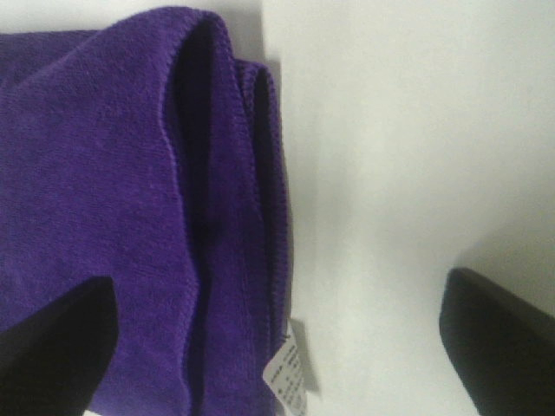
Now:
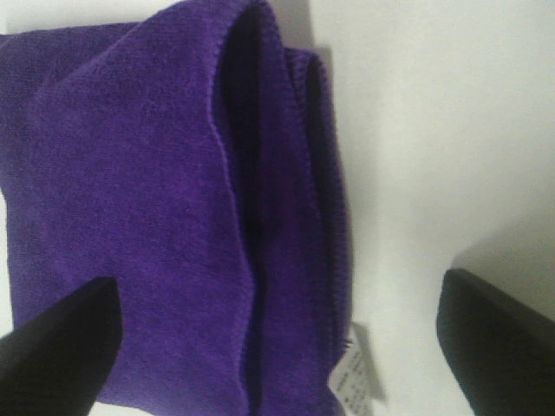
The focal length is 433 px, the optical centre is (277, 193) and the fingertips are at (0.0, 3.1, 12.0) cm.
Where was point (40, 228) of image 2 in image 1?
out of view
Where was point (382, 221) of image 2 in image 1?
[320, 223]
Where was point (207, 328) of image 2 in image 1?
[153, 327]
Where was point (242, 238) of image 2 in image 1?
[188, 239]
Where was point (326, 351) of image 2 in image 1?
[264, 346]
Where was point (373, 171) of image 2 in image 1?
[314, 176]
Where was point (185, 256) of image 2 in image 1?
[133, 257]
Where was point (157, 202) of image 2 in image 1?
[108, 204]
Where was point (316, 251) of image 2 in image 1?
[257, 251]
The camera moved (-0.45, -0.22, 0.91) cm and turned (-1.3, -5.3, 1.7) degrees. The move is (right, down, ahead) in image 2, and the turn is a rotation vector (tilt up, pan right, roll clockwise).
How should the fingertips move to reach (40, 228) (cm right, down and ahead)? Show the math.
Same point in image 1: out of view, so can't triangulate
Depth by eye ≈ 19.8 cm
Right of the camera = (x - centre x) * depth / focal length = (40 - 277) * 19.8 / 433 = -10.8 cm
Down from the camera = (y - centre y) * depth / focal length = (228 - 193) * 19.8 / 433 = 1.6 cm
From the fingertips = (right, down, depth) - fingertips = (-10.8, 1.6, 19.8) - (0.0, 3.1, 12.0) = (-10.8, -1.5, 7.8) cm
Between the fingers? no
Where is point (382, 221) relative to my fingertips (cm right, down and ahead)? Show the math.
Same point in image 1: (320, 223)
Lens distortion: small
Corrected for the turn = (320, 223) rotated by (1.3, 5.3, -1.7) degrees = (362, 212)
Shift in x = 362 - 382 = -20 px
Pixels from centre = 362 - 277 = 85 px
Depth = (focal length * move right - pixels from centre * move ahead) / shift = (433 * (-0.45) - 85 * 0.91) / (-20) = (-194.85 - 77.35) / (-20) = -272.2 / (-20) = 13.6 cm
Right of the camera = (x - centre x) * depth / focal length = (382 - 277) * 13.6 / 433 = 3.3 cm
Down from the camera = (y - centre y) * depth / focal length = (221 - 193) * 13.6 / 433 = 0.9 cm
From the fingertips = (right, down, depth) - fingertips = (3.3, 0.9, 13.6) - (0.0, 3.1, 12.0) = (3.3, -2.2, 1.6) cm
Between the fingers? no
